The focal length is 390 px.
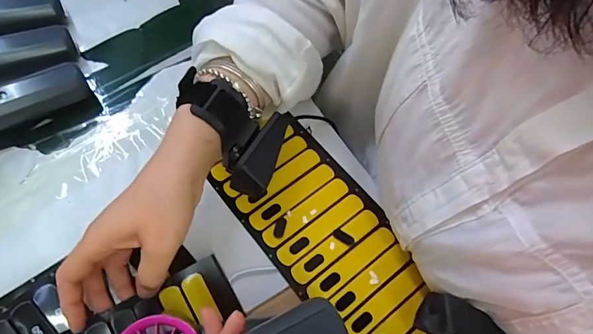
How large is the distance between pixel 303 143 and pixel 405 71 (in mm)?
134

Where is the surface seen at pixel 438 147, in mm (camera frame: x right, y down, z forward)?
(86, -12, 246)

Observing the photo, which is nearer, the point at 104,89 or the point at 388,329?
the point at 388,329

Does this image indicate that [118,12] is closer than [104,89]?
No

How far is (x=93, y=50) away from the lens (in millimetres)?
403

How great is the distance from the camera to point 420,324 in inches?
10.59

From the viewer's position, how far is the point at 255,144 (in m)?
0.302

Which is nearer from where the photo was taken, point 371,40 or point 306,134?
point 371,40

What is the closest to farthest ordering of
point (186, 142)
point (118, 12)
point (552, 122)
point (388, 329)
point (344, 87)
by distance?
point (552, 122) < point (186, 142) < point (388, 329) < point (344, 87) < point (118, 12)

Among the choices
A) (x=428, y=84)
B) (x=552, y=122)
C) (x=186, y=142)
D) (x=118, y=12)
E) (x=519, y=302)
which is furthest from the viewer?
(x=118, y=12)

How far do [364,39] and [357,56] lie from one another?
0.064ft

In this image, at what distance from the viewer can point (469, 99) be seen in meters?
0.225

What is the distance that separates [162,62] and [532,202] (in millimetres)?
350

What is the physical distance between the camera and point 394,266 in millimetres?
331

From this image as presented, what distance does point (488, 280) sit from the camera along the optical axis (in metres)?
0.227

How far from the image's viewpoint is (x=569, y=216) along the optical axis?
194 millimetres

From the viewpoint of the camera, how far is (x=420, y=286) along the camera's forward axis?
0.326 m

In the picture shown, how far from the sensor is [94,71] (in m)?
0.393

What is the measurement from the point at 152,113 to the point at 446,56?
0.272 meters

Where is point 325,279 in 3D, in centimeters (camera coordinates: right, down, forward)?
(2.4, 9.3, 31.9)

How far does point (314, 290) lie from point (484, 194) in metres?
0.151

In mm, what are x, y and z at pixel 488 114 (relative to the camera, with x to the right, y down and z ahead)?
(104, -29, 222)

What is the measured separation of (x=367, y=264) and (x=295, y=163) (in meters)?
0.112
